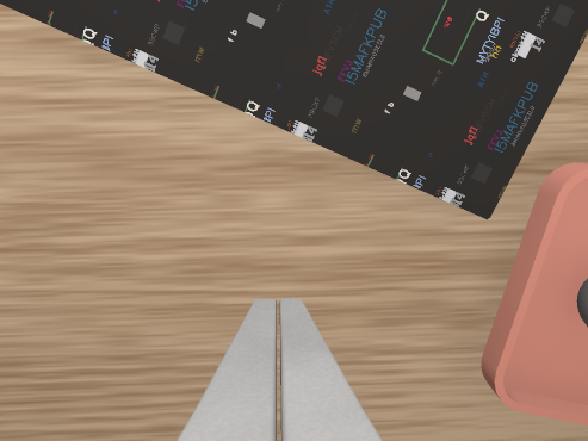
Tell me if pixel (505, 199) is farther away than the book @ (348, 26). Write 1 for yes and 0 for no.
1
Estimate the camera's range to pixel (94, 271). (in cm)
23.8 cm
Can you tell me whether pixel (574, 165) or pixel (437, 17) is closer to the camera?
pixel (437, 17)
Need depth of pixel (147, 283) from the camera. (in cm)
24.0 cm
